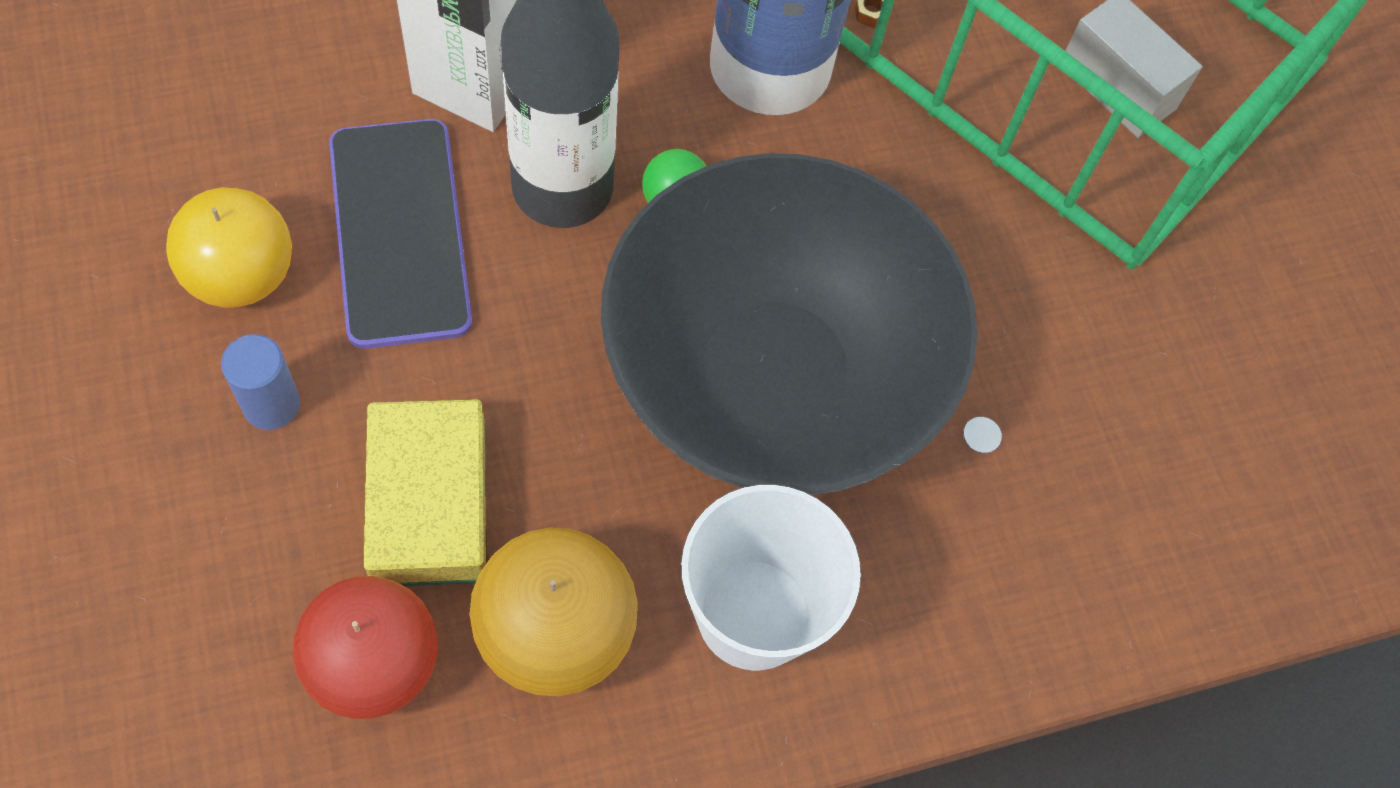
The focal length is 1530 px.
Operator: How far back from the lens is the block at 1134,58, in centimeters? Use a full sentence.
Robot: Relative to the camera, the block at 1134,58 sits at a depth of 91.5 centimeters.
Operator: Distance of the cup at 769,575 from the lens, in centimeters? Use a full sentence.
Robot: The z-distance from the camera to the cup at 769,575 is 81.0 centimeters.
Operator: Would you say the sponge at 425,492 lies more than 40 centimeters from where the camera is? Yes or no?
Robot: yes
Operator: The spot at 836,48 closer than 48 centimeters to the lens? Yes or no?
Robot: no
